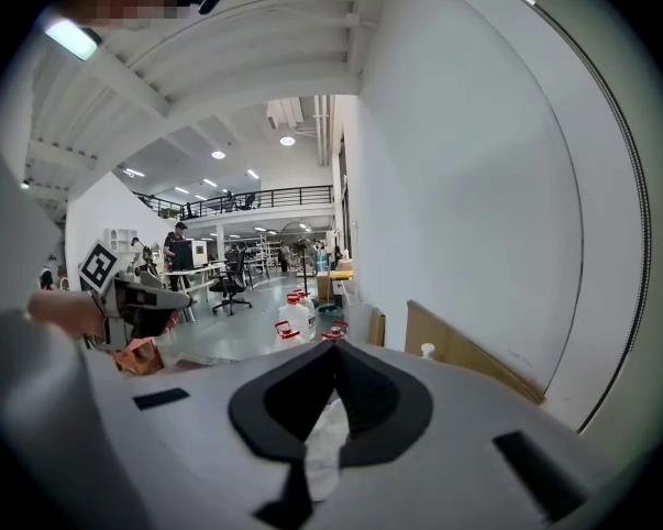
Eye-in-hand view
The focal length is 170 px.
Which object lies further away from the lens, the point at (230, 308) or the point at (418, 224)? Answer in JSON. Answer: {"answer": "point at (230, 308)"}
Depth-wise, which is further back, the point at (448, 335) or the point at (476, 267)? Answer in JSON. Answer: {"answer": "point at (448, 335)"}
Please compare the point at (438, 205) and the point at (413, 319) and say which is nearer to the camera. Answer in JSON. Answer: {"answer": "point at (438, 205)"}
